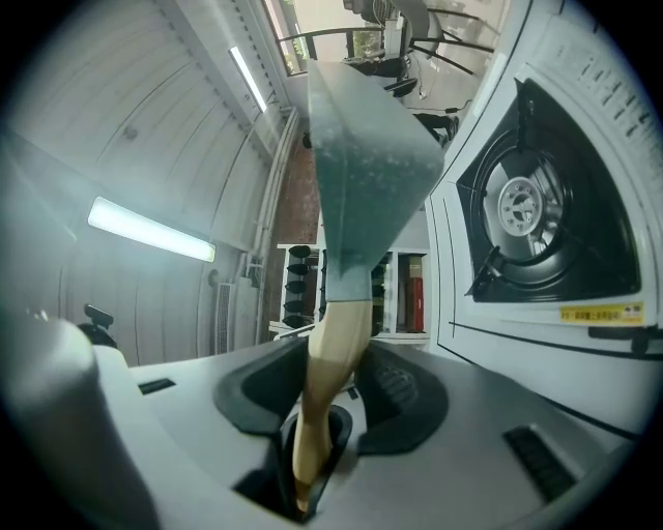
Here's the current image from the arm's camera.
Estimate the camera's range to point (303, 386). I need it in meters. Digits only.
0.083

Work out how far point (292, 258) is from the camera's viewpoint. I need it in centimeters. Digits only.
183.4

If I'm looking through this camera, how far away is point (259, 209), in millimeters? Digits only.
2528

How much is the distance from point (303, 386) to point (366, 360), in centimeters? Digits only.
4.5

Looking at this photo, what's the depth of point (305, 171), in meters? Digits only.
2.709

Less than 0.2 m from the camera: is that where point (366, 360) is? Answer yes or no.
Yes.

